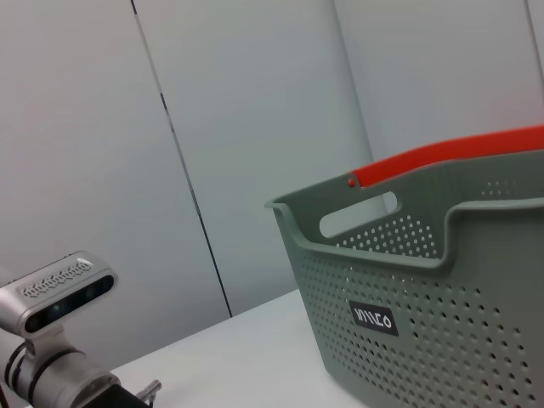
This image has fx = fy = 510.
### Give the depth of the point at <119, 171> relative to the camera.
83.7 cm.

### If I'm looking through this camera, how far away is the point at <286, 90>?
89.4 cm.

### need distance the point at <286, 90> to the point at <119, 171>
31.3 cm.

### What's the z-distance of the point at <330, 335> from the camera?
46.8 cm.

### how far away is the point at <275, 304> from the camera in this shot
79.0 cm.

